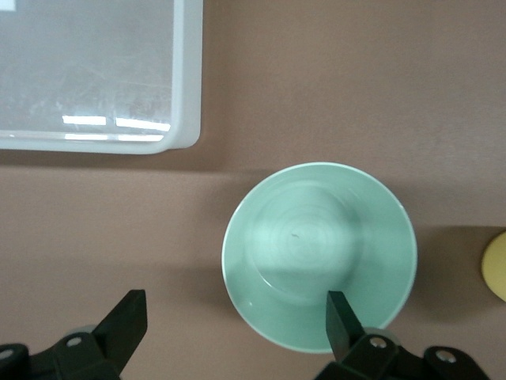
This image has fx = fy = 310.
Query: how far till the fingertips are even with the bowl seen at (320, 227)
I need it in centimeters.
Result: About 6.8 cm, forward only.
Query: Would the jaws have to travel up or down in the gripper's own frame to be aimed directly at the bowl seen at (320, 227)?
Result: The gripper should go up.
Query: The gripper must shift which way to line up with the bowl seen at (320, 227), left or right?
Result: Pretty sure it's right.
